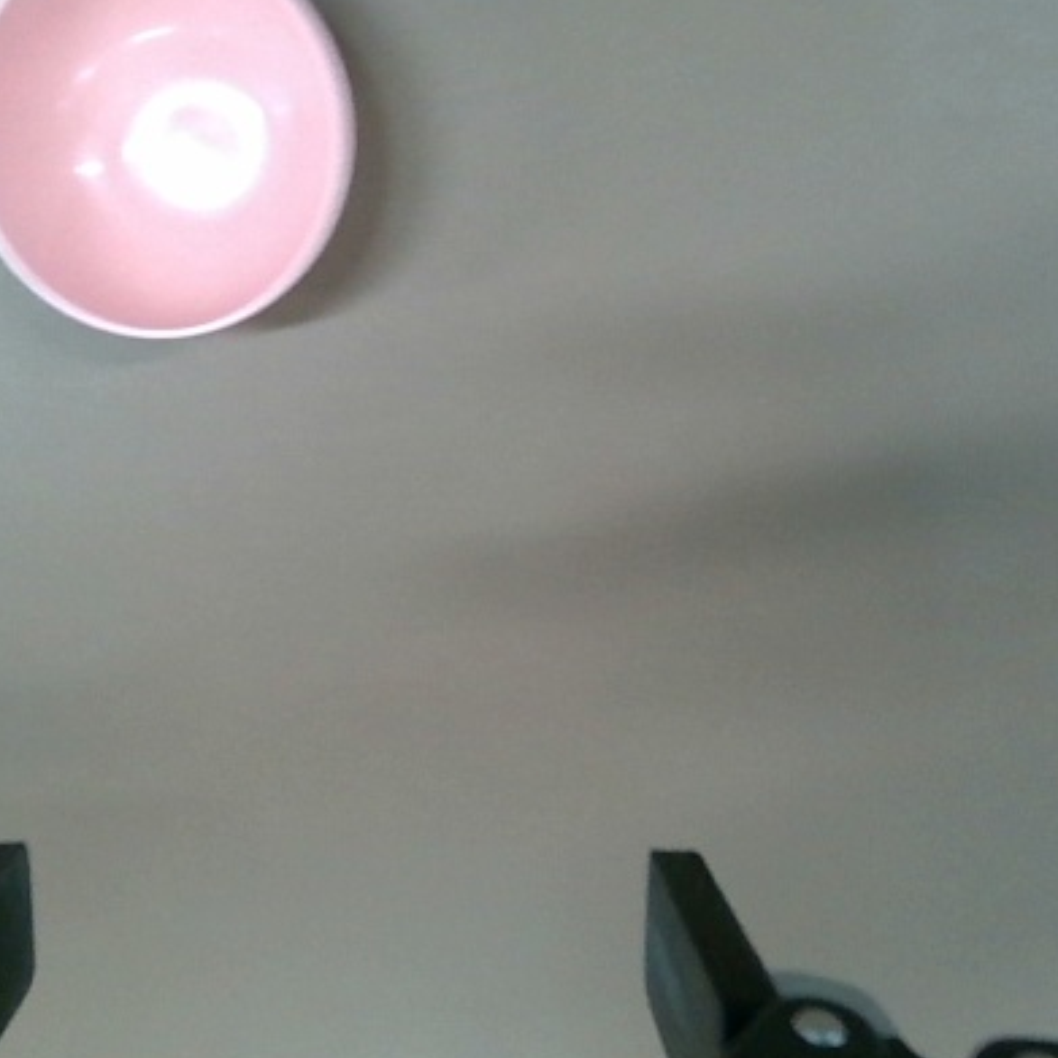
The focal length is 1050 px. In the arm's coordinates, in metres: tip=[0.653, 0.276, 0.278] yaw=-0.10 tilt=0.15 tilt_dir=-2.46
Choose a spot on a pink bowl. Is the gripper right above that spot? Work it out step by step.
Pink bowl: pixel (155, 96)
Spot straight below the gripper: (456, 490)
Error right in the picture ≈ -0.111 m
Error up in the picture ≈ 0.155 m
Picture right, in the arm's axes = (cos(yaw), sin(yaw)) = (cos(-0.10), sin(-0.10)) = (0.995, -0.100)
Picture up, in the arm's axes = (-sin(yaw), cos(yaw)) = (0.100, 0.995)
Move = error right · picture right + error up · picture up = -0.111 · (0.995, -0.100) + 0.155 · (0.100, 0.995) = (-0.095, 0.165) m
New position = tip + move = (0.653, 0.276) + (-0.095, 0.165) = (0.558, 0.441) m
Distance to move = √((-0.095)² + 0.165²) = 0.190 m
Lined up (within 0.02 m)? 0.190 ≥ 0.02, so no
